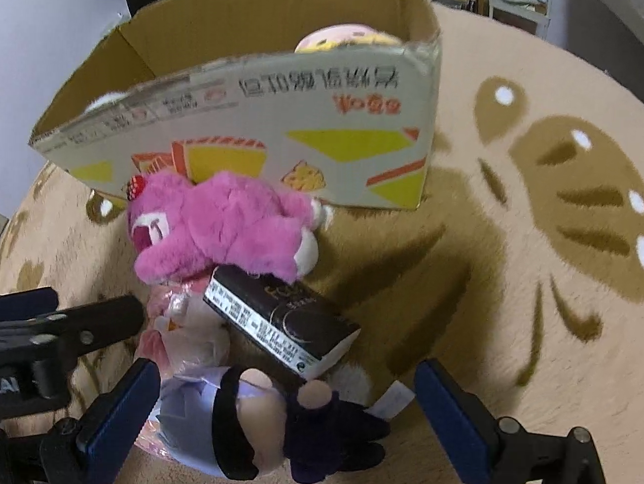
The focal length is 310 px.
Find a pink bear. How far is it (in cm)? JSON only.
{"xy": [232, 218], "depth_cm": 13.1}
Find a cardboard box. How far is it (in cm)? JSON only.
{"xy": [339, 125], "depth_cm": 11.0}
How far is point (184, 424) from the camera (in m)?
0.110
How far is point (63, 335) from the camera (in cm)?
8.2
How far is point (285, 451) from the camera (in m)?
0.114
